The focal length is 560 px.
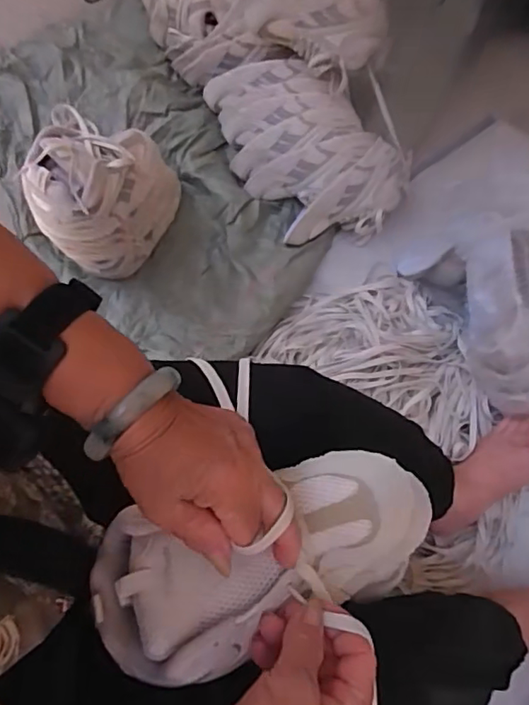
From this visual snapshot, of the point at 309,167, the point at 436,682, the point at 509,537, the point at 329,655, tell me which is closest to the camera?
the point at 329,655

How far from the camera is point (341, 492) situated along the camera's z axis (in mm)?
355

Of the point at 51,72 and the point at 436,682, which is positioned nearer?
the point at 436,682

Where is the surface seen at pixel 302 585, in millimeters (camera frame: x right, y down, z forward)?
(24, 147, 351)

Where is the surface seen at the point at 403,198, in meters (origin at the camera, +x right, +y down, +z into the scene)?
(0.218, -0.242, 0.872)

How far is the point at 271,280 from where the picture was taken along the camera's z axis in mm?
847

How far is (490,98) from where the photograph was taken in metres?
1.021

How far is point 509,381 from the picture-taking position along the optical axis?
2.187ft

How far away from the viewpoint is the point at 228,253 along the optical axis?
88.1cm

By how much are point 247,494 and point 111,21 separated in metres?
1.076

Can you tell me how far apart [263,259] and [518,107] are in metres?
0.575

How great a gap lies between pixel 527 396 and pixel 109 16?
3.303 feet

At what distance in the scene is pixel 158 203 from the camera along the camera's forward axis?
2.894ft

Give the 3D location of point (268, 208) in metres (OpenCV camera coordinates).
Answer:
(0.006, -0.236, 0.905)

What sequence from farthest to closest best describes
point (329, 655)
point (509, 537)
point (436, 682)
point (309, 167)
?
point (309, 167) > point (509, 537) > point (436, 682) > point (329, 655)

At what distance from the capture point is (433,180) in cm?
88.4

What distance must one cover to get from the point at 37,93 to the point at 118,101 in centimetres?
15.9

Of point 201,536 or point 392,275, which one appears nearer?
point 201,536

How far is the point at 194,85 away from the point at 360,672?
3.146 ft

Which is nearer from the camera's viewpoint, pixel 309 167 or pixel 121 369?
pixel 121 369

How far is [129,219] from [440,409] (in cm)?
50.7

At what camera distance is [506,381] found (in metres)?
0.672

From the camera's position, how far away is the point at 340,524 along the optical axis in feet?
1.156
